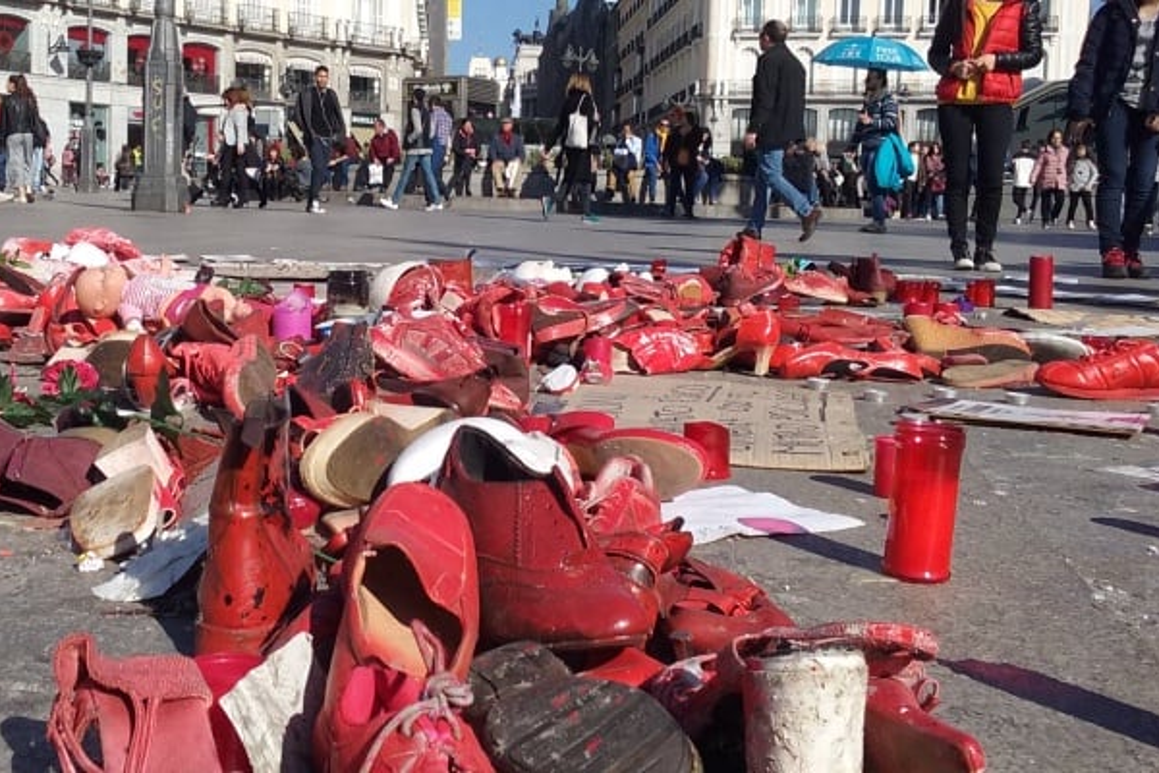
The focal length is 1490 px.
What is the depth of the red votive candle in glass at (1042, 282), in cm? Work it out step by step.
Opposite edges: (1042, 254), (1040, 309)
Actual span parallel to the image plane ≈ 29.9 cm
Apparent span = √((1042 - 1040)² + (309 - 254)²) = 55 px
Distance = focal length × actual span / apparent span = 1490 × 29.9 / 55 = 810.0 cm
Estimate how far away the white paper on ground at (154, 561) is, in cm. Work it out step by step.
Opposite edges: (96, 598), (206, 513)
Actual span parallel to the image plane ≈ 26.1 cm
Apparent span = √((206 - 96)² + (598 - 513)²) = 139 px
Distance = focal length × actual span / apparent span = 1490 × 26.1 / 139 = 279.8 cm
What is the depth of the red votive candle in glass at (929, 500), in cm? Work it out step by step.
Opposite edges: (931, 420), (916, 583)
Actual span parallel to the image plane ≈ 32.9 cm
Apparent span = √((931 - 916)² + (583 - 420)²) = 164 px
Distance = focal length × actual span / apparent span = 1490 × 32.9 / 164 = 298.9 cm
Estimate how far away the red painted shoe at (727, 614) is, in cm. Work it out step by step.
Opposite edges: (660, 625), (796, 624)
Actual span parallel to the image plane ≈ 21.7 cm
Apparent span = √((796 - 660)² + (625 - 624)²) = 136 px
Distance = focal length × actual span / apparent span = 1490 × 21.7 / 136 = 237.7 cm
